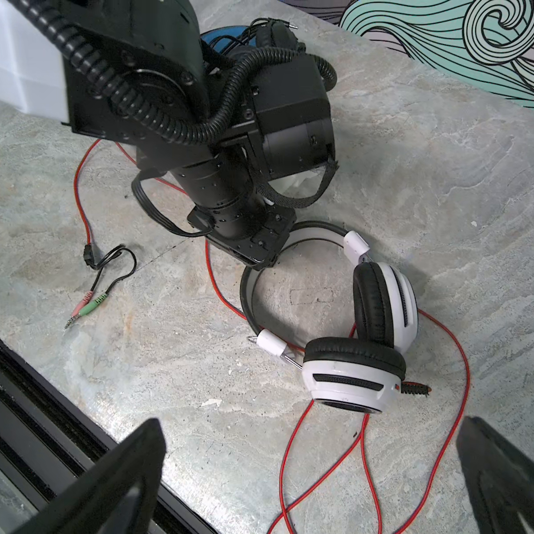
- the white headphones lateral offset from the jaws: right: 4 centimeters
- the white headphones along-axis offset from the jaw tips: 13 centimeters
